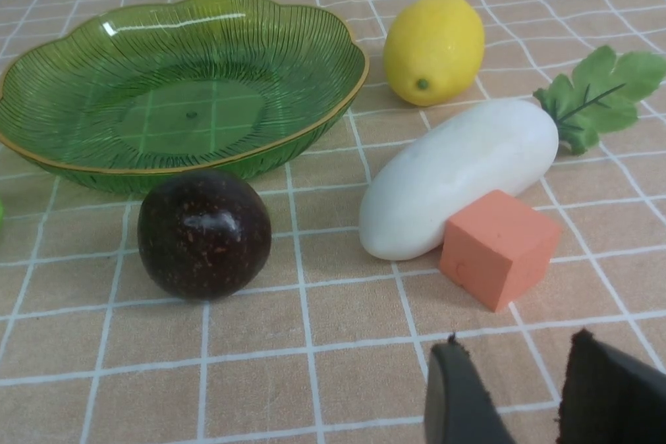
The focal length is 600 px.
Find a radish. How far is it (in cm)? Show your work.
Pixel: (489, 150)
Edge pixels: (482, 102), (533, 183)
Apparent size = √((533 - 482)² + (183 - 102)²) = 96 px
True size ≈ 4.8 cm
Depth = focal length × true size / apparent size = 600 × 4.8 / 96 = 30.0 cm
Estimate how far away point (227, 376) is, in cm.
26.4
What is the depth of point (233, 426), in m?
0.246
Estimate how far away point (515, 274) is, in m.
0.261
